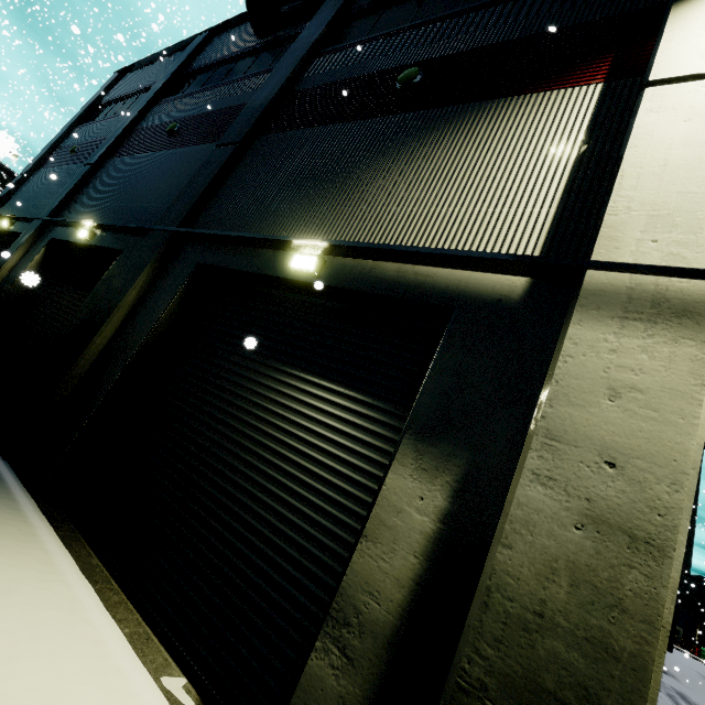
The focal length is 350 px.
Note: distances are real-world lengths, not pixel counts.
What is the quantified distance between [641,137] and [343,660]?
554 centimetres

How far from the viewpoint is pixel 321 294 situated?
5.18 metres

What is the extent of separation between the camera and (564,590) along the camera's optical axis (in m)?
2.26

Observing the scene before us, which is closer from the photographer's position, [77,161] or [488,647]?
[488,647]

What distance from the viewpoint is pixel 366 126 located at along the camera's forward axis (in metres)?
6.26

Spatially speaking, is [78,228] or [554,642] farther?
[78,228]

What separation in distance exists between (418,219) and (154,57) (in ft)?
65.5

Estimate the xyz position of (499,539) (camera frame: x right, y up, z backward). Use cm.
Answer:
(106, -134, -253)

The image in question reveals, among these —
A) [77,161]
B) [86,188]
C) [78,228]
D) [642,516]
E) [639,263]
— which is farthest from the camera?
[77,161]

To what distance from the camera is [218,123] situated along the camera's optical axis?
940 centimetres

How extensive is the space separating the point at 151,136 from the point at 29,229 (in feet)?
16.7

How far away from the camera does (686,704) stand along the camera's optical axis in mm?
15188

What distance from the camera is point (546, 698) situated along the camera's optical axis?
2.08 meters

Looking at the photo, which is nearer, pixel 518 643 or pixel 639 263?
pixel 518 643

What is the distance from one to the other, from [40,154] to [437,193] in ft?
70.9

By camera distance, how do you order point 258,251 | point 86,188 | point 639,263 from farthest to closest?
1. point 86,188
2. point 258,251
3. point 639,263

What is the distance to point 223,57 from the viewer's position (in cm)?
1221

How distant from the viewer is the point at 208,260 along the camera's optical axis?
638 centimetres

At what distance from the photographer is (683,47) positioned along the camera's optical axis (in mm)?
3865

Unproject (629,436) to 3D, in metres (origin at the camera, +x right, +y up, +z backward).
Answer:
(1.95, -0.59, -2.49)

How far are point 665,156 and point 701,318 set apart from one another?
71.1 inches

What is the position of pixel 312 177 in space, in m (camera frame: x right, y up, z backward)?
(-0.71, 3.08, -6.21)

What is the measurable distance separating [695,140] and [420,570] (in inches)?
182
